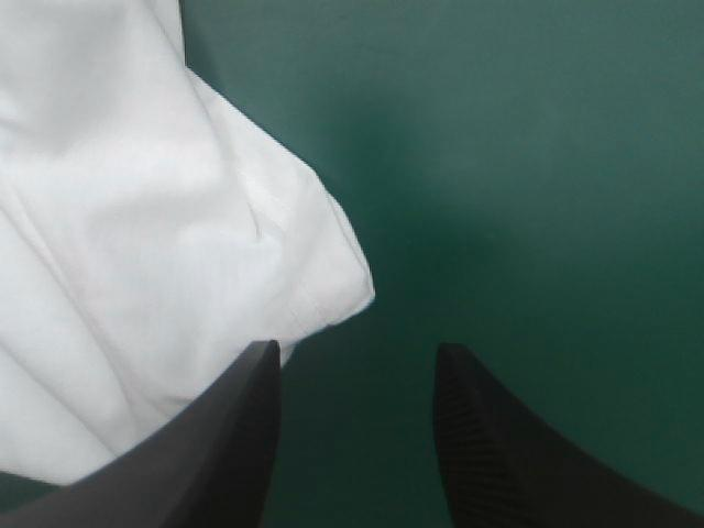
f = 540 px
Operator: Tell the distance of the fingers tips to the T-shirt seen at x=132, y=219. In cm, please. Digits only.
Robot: 8.5
